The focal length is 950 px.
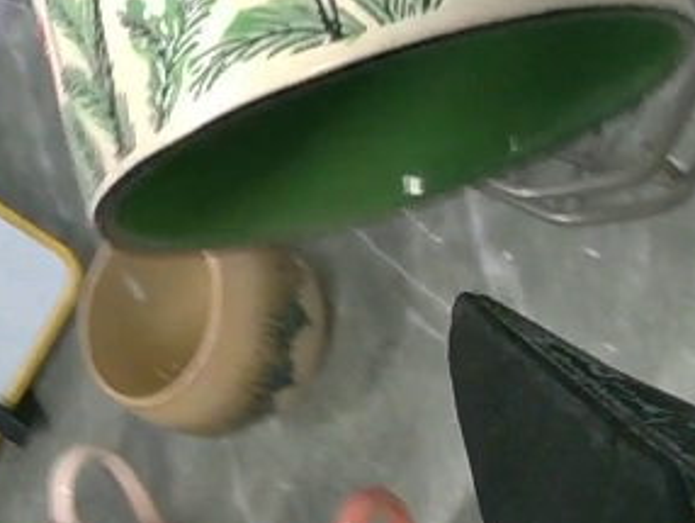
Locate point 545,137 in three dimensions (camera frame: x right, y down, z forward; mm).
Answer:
(38, -24, 190)

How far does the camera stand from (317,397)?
45.7 centimetres

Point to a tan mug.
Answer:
[200,332]

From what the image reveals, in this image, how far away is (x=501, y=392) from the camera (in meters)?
0.14

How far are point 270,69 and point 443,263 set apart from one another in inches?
12.94

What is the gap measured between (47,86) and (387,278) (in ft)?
1.01

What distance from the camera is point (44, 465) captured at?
551mm

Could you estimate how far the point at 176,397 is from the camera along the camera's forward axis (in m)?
0.39

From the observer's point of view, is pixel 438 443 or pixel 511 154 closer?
pixel 511 154

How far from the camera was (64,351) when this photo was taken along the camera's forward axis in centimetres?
56.0

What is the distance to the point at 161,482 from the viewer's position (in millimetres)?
499

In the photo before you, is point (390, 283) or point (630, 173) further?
point (390, 283)

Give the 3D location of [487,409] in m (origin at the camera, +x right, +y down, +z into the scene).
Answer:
(0.020, 0.021, 0.145)

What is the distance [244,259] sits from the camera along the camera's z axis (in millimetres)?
399

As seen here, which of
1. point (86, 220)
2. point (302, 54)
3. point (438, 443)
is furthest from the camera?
point (86, 220)

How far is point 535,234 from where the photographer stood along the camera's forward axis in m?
0.41

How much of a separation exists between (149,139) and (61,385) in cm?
47.0
